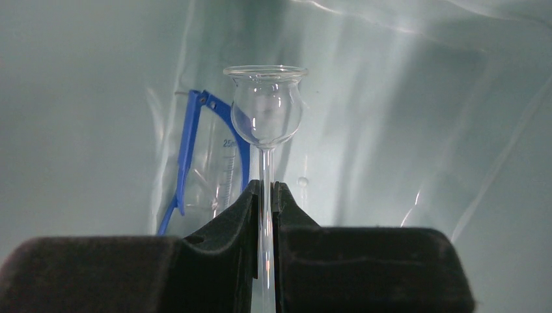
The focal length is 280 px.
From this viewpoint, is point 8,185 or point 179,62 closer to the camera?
point 179,62

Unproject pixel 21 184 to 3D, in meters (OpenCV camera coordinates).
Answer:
(-0.245, 0.028, 0.264)

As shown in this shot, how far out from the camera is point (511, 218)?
180mm

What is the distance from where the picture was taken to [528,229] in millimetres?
179

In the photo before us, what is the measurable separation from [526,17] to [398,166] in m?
0.105

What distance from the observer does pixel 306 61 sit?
0.185 m

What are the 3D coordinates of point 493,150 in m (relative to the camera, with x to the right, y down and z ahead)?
(0.132, -0.003, 0.173)

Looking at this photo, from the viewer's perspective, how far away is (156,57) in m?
0.195

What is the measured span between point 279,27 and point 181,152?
11.0 cm

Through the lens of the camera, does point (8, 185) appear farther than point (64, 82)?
Yes

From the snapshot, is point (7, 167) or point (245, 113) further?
point (7, 167)

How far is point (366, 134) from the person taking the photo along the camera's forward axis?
189 millimetres

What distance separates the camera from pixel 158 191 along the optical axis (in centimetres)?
22.7

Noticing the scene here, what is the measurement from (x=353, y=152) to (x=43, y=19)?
0.816 ft

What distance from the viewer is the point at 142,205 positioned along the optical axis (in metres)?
0.235

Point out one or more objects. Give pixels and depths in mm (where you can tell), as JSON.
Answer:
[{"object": "goggles", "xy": [189, 150], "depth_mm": 206}, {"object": "glass funnel", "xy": [265, 107]}]

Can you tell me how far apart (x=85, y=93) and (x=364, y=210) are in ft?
0.755

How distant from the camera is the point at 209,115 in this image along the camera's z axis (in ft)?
0.680
